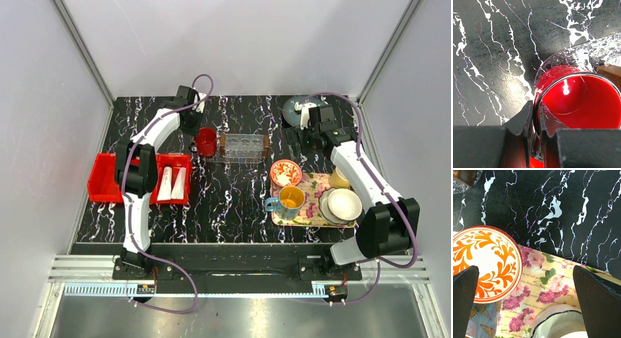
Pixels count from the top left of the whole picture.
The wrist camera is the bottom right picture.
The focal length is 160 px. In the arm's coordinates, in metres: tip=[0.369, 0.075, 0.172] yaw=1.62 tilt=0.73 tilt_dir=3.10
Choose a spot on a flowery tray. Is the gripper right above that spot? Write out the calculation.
Flowery tray: at (547, 285)
Where the gripper would land: (522, 253)
Gap right in the picture ≈ 0.050 m
Gap up in the picture ≈ -0.076 m
Picture right, in the arm's axes = (cos(yaw), sin(yaw)) = (cos(1.62), sin(1.62)) = (-0.049, 0.999)
Picture up, in the arm's axes = (-sin(yaw), cos(yaw)) = (-0.999, -0.049)
Move = gap right * picture right + gap up * picture up = 0.050 * (-0.049, 0.999) + (-0.076) * (-0.999, -0.049) = (0.073, 0.054) m
New position = tip + move = (0.369, 0.075) + (0.073, 0.054) = (0.442, 0.129) m
Length of the move = sqrt(0.073^2 + 0.054^2) = 0.091 m
Lined up (within 0.02 m)? 0.091 >= 0.02, so no
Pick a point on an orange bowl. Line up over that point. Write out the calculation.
Orange bowl: at (482, 262)
Where the gripper would land: (522, 253)
Gap right in the picture ≈ -0.066 m
Gap up in the picture ≈ -0.020 m
Picture right, in the arm's axes = (cos(yaw), sin(yaw)) = (cos(1.62), sin(1.62)) = (-0.049, 0.999)
Picture up, in the arm's axes = (-sin(yaw), cos(yaw)) = (-0.999, -0.049)
Move = gap right * picture right + gap up * picture up = -0.066 * (-0.049, 0.999) + (-0.020) * (-0.999, -0.049) = (0.023, -0.065) m
New position = tip + move = (0.369, 0.075) + (0.023, -0.065) = (0.392, 0.010) m
Length of the move = sqrt(0.023^2 + (-0.065)^2) = 0.069 m
Lined up before the move (within 0.02 m)? 0.069 >= 0.02, so no
